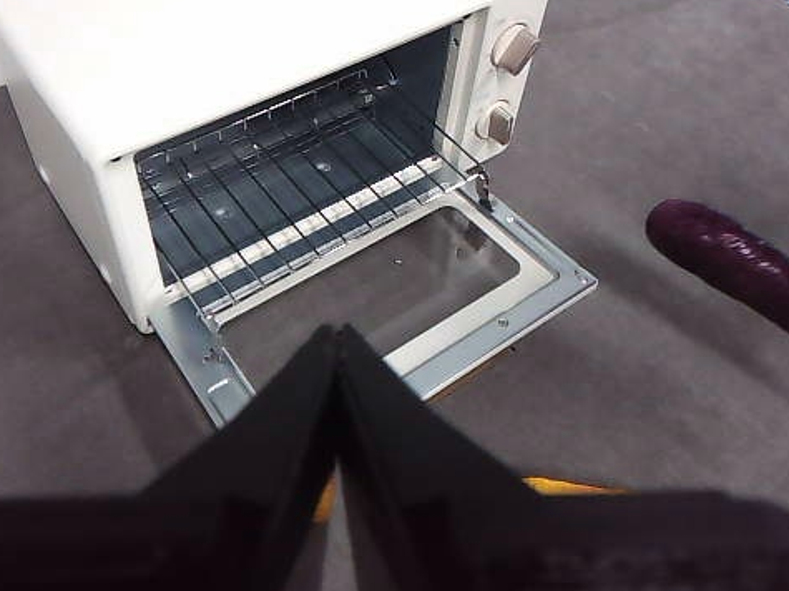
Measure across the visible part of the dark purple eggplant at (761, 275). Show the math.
True size ~ 4.1 cm
Edges: (744, 303), (778, 250)
Size in the image = sqrt((778 - 744)**2 + (303 - 250)**2) = 63 px
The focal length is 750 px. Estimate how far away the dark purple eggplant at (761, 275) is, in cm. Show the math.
Depth = focal length * true size / size in the image = 750 * 4.1 / 63 = 48.8 cm
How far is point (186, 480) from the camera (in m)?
0.081
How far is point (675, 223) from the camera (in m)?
0.529
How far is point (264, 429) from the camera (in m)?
0.092
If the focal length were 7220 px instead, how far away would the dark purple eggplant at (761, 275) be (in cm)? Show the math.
Depth = focal length * true size / size in the image = 7220 * 4.1 / 63 = 469.9 cm
